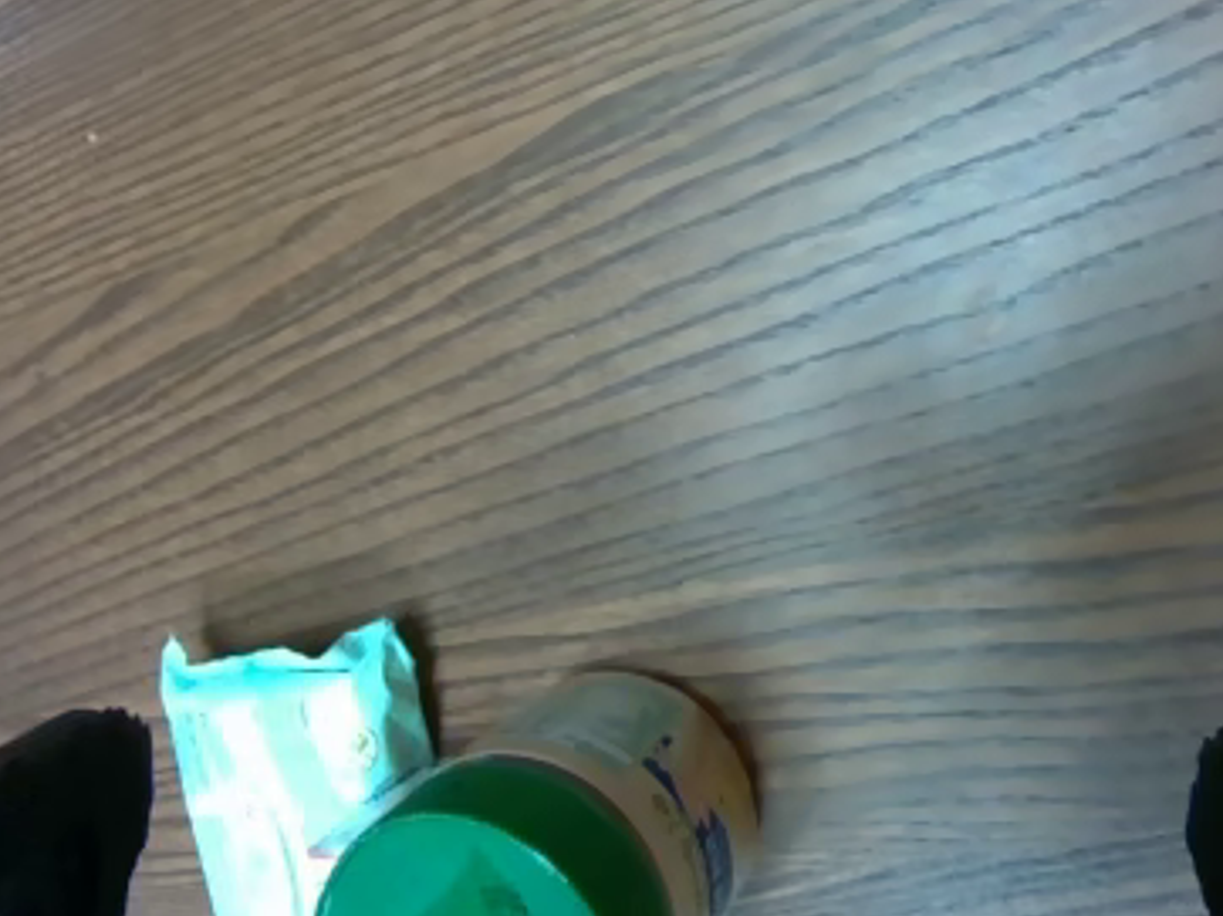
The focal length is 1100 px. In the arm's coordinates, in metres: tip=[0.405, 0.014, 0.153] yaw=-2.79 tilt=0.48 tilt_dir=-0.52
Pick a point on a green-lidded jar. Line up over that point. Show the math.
Green-lidded jar: pixel (498, 866)
Spot straight below the gripper: (903, 483)
Offset right in the image: about -0.059 m
Offset up in the image: about -0.058 m
Image right, in the arm's axes = (cos(yaw), sin(yaw)) = (cos(-2.79), sin(-2.79)) = (-0.939, -0.344)
Image up, in the arm's axes = (-sin(yaw), cos(yaw)) = (0.344, -0.939)
Move = offset right * image right + offset up * image up = -0.059 * (-0.939, -0.344) + (-0.058) * (0.344, -0.939) = (0.035, 0.075) m
Target = tip + move = (0.405, 0.014) + (0.035, 0.075) = (0.440, 0.089) m
Length of the move = sqrt(0.035^2 + 0.075^2) = 0.083 m
Lined up before the move (within 0.02 m)? 0.083 >= 0.02, so no
